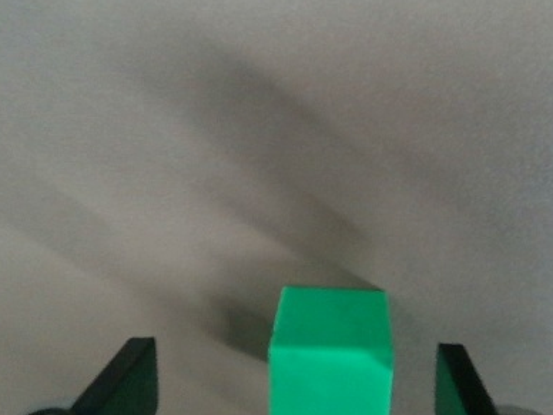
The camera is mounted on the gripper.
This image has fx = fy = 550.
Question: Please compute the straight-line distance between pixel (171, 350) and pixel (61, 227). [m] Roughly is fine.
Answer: 0.05 m.

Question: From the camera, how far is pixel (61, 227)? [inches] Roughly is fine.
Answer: 7 in.

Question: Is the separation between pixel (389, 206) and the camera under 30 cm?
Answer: Yes.

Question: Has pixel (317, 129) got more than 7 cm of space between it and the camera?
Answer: Yes.

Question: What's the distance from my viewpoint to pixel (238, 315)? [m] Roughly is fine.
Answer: 0.18 m.

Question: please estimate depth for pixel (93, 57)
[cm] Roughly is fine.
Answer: 16 cm.

